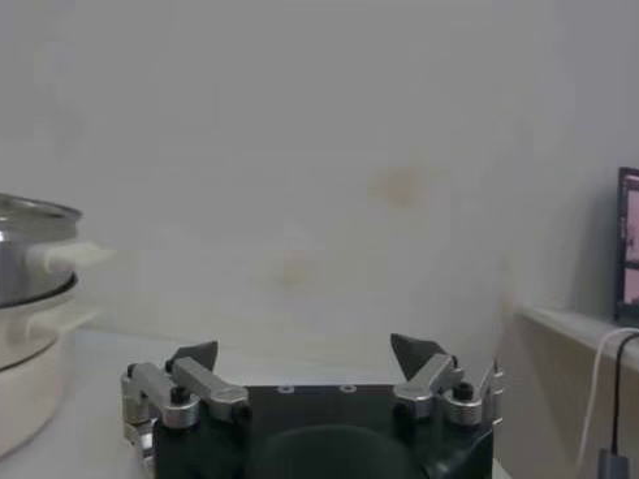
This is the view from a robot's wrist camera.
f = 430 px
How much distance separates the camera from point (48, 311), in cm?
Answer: 36.8 centimetres
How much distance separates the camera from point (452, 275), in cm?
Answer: 75.2 centimetres
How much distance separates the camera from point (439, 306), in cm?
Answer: 75.4 centimetres
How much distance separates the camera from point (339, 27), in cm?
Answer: 70.3 centimetres
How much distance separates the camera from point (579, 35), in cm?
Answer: 74.1 centimetres
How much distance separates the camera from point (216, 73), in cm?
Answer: 68.8 centimetres
